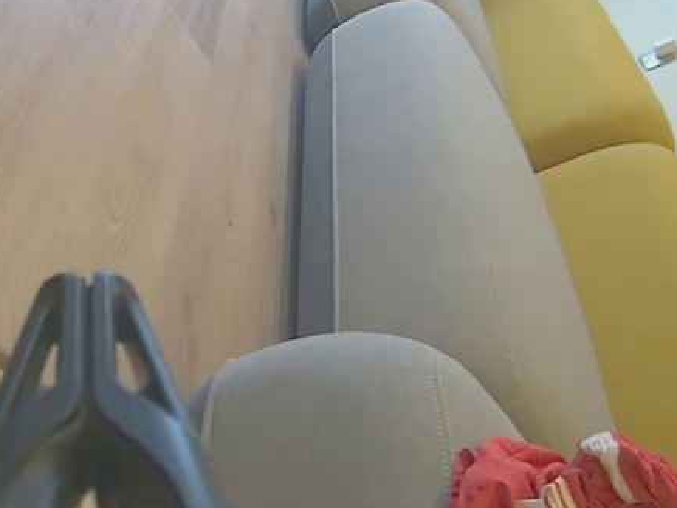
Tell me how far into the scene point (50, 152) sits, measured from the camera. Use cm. Its depth is about 82.9 cm.
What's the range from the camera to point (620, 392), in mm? Depth: 1522 mm.
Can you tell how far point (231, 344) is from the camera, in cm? That's 104.7 cm.
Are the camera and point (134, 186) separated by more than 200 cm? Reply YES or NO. NO
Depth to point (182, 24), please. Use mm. 1326 mm, roughly.
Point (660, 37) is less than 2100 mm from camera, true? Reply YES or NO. NO
